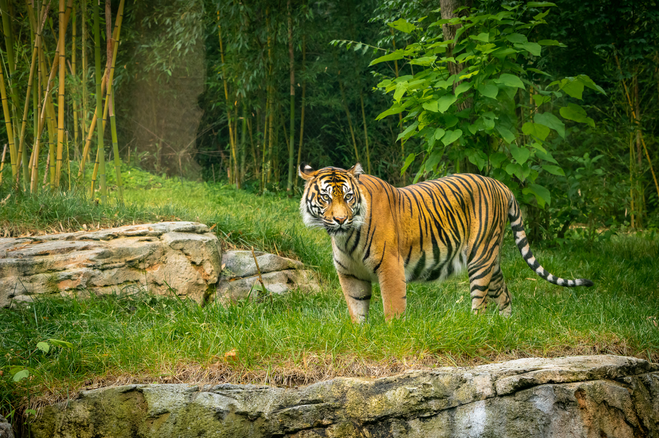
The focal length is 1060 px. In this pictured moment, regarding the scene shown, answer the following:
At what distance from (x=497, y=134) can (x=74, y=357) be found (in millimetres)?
4354

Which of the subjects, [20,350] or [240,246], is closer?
[20,350]

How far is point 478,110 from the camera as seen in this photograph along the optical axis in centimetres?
896

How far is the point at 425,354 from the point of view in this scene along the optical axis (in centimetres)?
606

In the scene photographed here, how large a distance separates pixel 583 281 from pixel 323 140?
1464cm

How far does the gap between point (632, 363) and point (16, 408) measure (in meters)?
3.48

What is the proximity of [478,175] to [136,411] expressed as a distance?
3.78 m

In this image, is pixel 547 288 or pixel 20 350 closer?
pixel 20 350

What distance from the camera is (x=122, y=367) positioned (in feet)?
20.0

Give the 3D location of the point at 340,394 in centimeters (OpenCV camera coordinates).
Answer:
(6, 94, 566)

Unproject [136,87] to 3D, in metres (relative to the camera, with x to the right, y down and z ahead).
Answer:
(-4.00, -2.74, 22.02)

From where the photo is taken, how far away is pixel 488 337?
6445mm

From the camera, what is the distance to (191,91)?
22016mm

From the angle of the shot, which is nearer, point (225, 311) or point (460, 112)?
point (225, 311)

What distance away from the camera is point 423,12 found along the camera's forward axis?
523 inches

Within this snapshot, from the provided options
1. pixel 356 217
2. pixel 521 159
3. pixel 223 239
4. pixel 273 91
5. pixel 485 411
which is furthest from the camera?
pixel 273 91

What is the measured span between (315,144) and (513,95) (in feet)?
41.3

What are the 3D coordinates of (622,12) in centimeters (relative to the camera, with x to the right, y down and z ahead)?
(305, -214, 1102)

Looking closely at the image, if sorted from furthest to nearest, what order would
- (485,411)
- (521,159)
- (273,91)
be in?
(273,91)
(521,159)
(485,411)

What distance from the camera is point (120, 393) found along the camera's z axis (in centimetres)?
584

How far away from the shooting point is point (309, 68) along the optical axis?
19297 mm

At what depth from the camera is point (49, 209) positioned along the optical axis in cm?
951

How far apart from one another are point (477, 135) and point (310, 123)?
11992 millimetres
